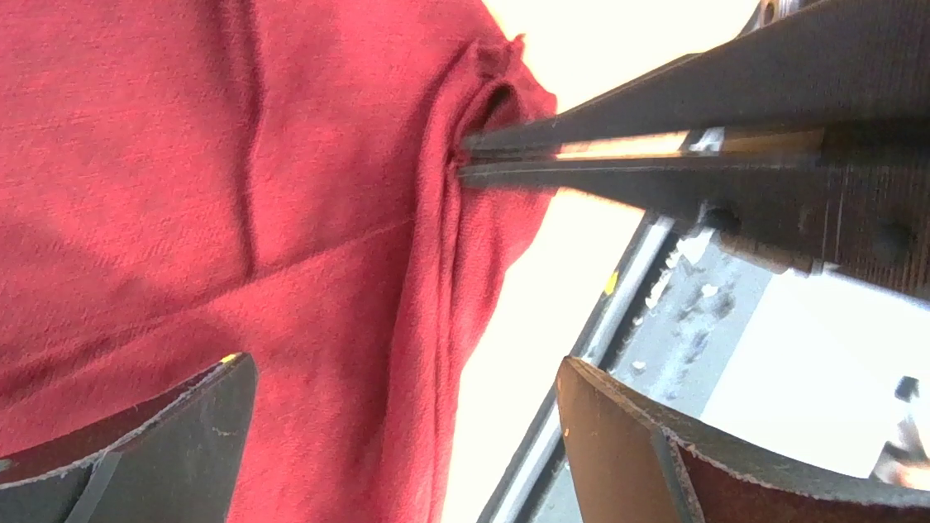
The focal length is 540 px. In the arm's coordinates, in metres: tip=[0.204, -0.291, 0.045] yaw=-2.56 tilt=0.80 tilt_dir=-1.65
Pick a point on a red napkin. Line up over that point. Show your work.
Red napkin: at (121, 186)
Where the gripper would land: (350, 335)
Gap right in the picture ≈ -0.062 m
Gap up in the picture ≈ 0.051 m
Picture right, in the arm's axes = (cos(yaw), sin(yaw)) = (cos(-2.56), sin(-2.56)) = (-0.836, -0.549)
Picture up, in the arm's axes = (-sin(yaw), cos(yaw)) = (0.549, -0.836)
Move = gap right × picture right + gap up × picture up = -0.062 × (-0.836, -0.549) + 0.051 × (0.549, -0.836) = (0.080, -0.009) m
New position = tip + move = (0.204, -0.291) + (0.080, -0.009) = (0.284, -0.300) m
Length of the move = √(0.080² + (-0.009)²) = 0.081 m
Lined up to begin with (within 0.02 m)? 0.081 ≥ 0.02, so no
